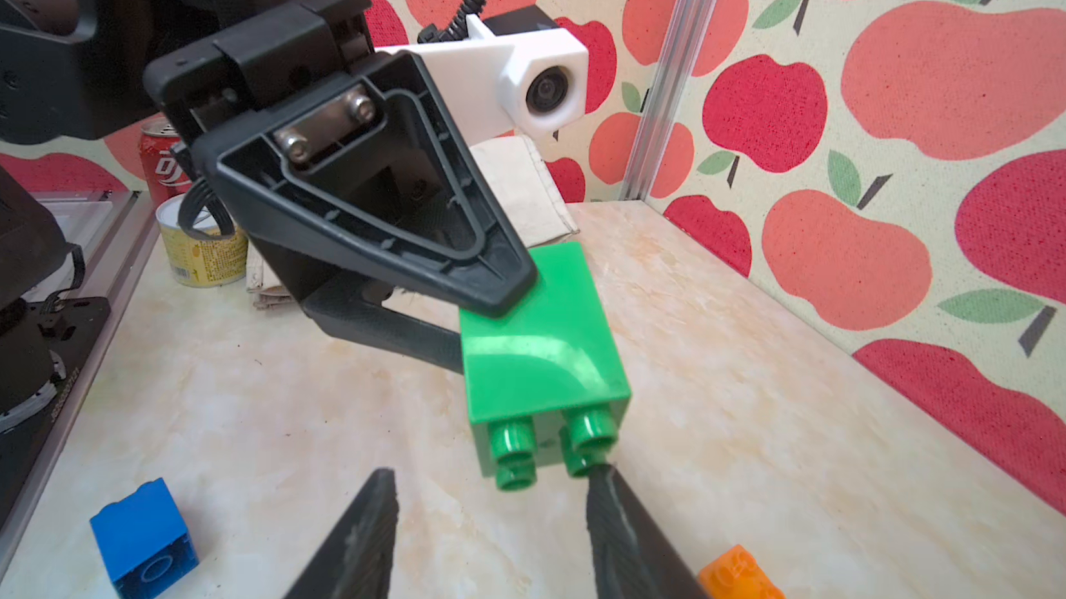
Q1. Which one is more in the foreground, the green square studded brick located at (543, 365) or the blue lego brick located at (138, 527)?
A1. That would be the green square studded brick.

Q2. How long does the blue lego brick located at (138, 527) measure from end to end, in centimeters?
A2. That's around 4.9 centimeters.

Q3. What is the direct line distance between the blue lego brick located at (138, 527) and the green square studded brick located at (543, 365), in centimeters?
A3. That's roughly 25.5 centimeters.

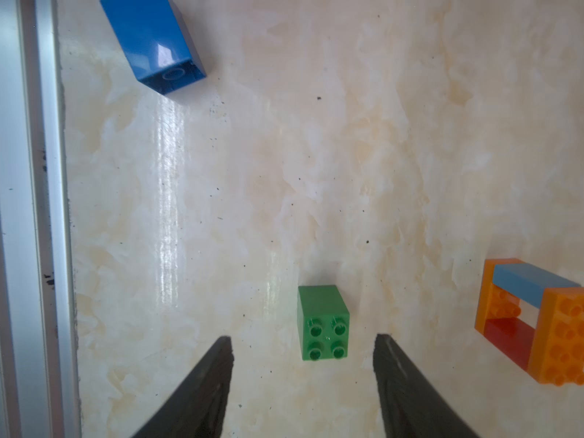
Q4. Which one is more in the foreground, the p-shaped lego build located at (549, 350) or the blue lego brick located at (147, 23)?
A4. That would be the blue lego brick.

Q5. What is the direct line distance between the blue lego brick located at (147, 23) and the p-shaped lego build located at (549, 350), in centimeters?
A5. That's roughly 31.0 centimeters.

